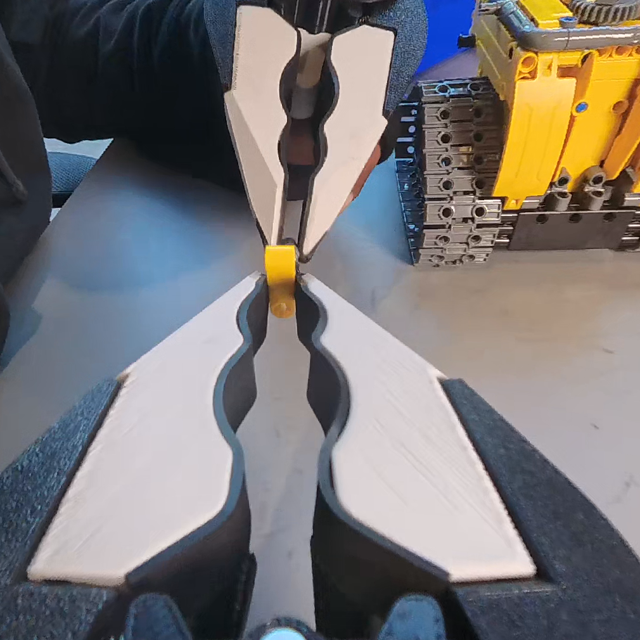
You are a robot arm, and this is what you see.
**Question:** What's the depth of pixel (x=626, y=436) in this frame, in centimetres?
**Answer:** Around 21.4 centimetres.

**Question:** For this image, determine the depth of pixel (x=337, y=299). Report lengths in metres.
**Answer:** Around 0.121 metres.

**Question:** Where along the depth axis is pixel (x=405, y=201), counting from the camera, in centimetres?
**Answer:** Around 32.8 centimetres.

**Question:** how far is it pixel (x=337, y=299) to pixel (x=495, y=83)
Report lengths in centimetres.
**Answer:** Around 18.6 centimetres.

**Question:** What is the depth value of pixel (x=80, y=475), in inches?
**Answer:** Around 2.9 inches.

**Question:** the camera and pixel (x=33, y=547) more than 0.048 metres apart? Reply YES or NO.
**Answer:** YES.

